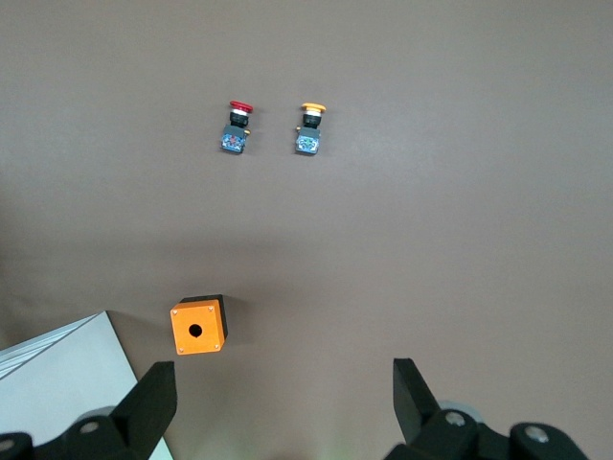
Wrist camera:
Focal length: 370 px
Using depth, how far is the spot at pixel (561, 371) from the spot at pixel (68, 204)?
1) 93 centimeters
2) 47 centimeters
3) 23 centimeters
4) 184 centimeters
Answer: 1
Using depth, how far is the spot at pixel (102, 59) from the spot at pixel (21, 148)?
1) 83 centimeters
2) 41 centimeters
3) 20 centimeters
4) 169 centimeters
Answer: 3
Using depth, how far is the spot at pixel (335, 222) from the spot at pixel (361, 374)?
1) 62 centimeters
2) 28 centimeters
Answer: 2
Can you tell how far the spot at pixel (335, 222) is from the camera?
1) 118 centimeters
2) 18 centimeters
3) 34 centimeters
4) 64 centimeters
Answer: 4
